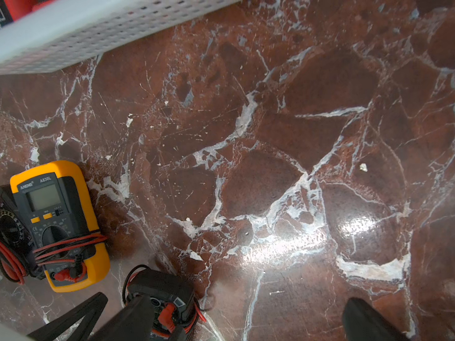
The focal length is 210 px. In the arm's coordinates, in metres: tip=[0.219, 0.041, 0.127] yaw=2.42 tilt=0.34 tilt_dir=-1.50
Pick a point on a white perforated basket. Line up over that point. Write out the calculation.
White perforated basket: pixel (76, 28)
Spot straight below the gripper: (277, 211)
Error right in the picture: about -0.099 m
Error up in the picture: about 0.122 m
Picture right, in the arm's axes = (cos(yaw), sin(yaw)) = (cos(2.42), sin(2.42)) = (-0.751, 0.661)
Picture up, in the arm's axes = (-sin(yaw), cos(yaw)) = (-0.661, -0.751)
Move = error right * picture right + error up * picture up = -0.099 * (-0.751, 0.661) + 0.122 * (-0.661, -0.751) = (-0.006, -0.157) m
Target = tip + move = (0.219, 0.041) + (-0.006, -0.157) = (0.213, -0.116) m
Distance to move = sqrt((-0.006)^2 + (-0.157)^2) = 0.157 m
Lined up before the move (within 0.02 m)? 0.157 >= 0.02, so no
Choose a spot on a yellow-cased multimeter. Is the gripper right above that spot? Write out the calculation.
Yellow-cased multimeter: pixel (49, 189)
Spot straight below the gripper: (277, 211)
Error right in the picture: about -0.255 m
Error up in the picture: about 0.014 m
Picture right, in the arm's axes = (cos(yaw), sin(yaw)) = (cos(2.42), sin(2.42)) = (-0.751, 0.661)
Picture up, in the arm's axes = (-sin(yaw), cos(yaw)) = (-0.661, -0.751)
Move = error right * picture right + error up * picture up = -0.255 * (-0.751, 0.661) + 0.014 * (-0.661, -0.751) = (0.182, -0.179) m
Target = tip + move = (0.219, 0.041) + (0.182, -0.179) = (0.401, -0.138) m
Distance to move = sqrt(0.182^2 + (-0.179)^2) = 0.255 m
Lined up (within 0.02 m)? 0.255 >= 0.02, so no
